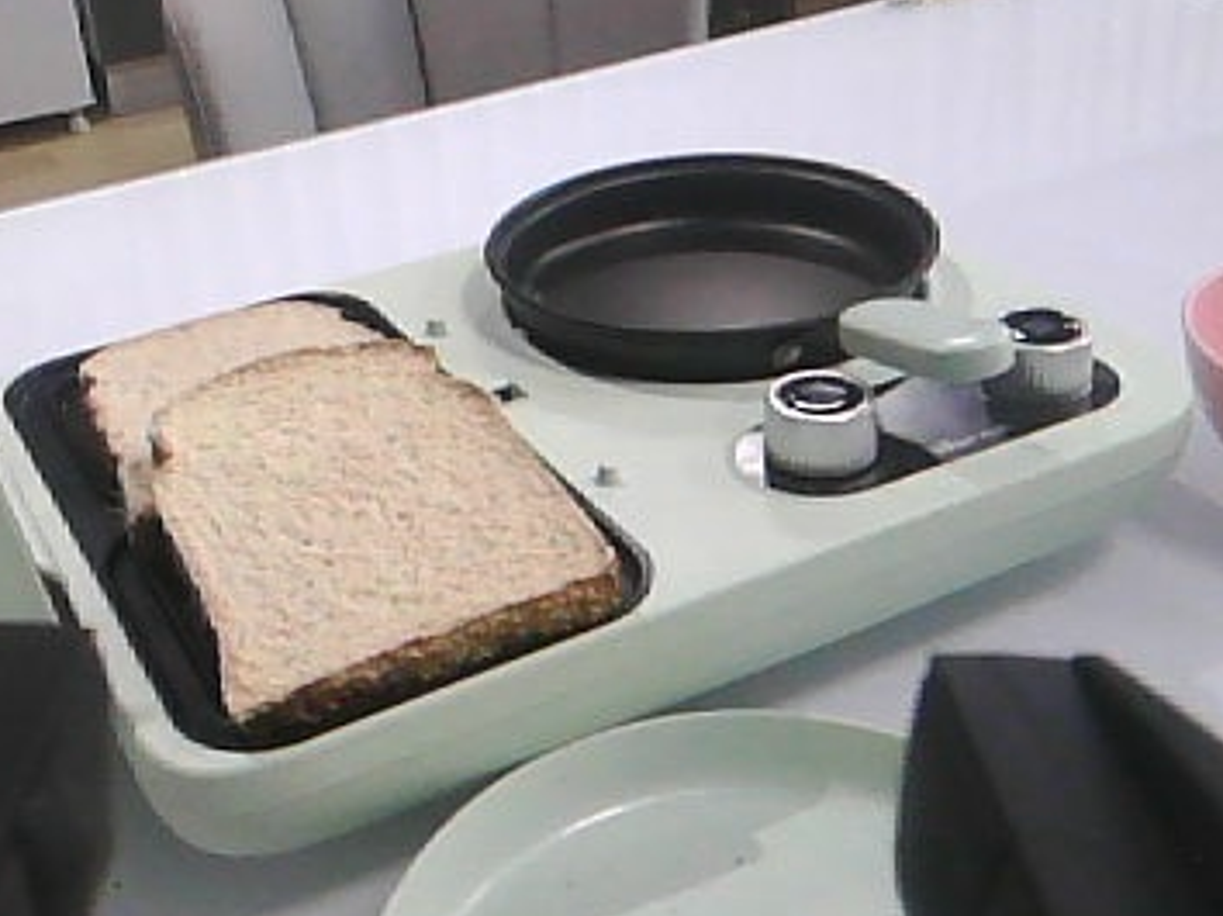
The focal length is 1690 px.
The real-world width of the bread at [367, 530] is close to 0.102 m.
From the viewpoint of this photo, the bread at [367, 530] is 0.461 m away.
